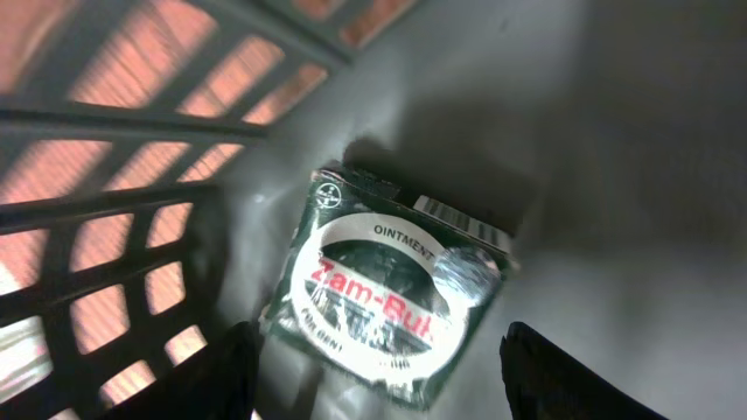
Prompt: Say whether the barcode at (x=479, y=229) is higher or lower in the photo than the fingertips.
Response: Higher.

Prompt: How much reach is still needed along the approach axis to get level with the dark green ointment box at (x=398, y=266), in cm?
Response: About 2.3 cm.

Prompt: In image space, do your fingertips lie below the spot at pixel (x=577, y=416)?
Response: No.

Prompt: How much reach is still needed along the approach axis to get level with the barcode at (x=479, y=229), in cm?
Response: About 3.2 cm.

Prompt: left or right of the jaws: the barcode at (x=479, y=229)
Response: Right.

